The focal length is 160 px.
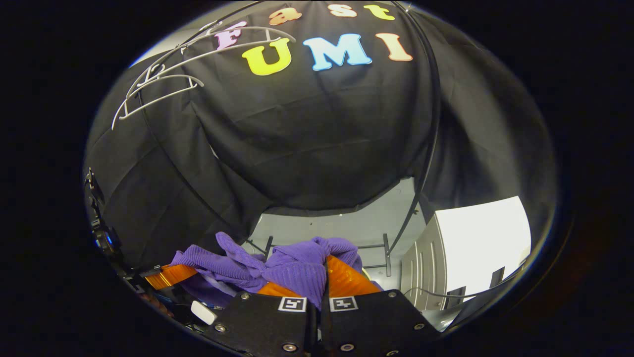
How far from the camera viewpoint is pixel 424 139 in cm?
94.5

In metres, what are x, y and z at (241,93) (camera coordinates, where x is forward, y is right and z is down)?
(0.775, -0.482, -0.642)

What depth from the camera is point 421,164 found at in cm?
106.0

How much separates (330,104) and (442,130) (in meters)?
0.807

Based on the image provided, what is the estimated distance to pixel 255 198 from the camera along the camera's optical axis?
121.8cm

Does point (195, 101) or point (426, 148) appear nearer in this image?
point (195, 101)

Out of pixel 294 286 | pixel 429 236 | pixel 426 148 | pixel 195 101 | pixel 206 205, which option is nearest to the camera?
pixel 294 286

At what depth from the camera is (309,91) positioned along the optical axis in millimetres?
778

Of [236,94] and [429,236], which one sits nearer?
[429,236]

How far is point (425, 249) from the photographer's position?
429 mm

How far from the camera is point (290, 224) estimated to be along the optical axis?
3.739ft

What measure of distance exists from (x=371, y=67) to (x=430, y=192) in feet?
3.458

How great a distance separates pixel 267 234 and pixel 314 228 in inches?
14.72

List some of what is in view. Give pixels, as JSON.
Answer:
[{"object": "garment", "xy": [277, 267]}, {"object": "white cabinet", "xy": [476, 243]}]

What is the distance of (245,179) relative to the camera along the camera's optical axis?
3.781 ft

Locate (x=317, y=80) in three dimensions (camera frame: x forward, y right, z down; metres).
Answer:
(0.735, -0.002, -0.667)

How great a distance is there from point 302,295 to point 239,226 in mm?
1225

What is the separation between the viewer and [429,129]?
0.859m
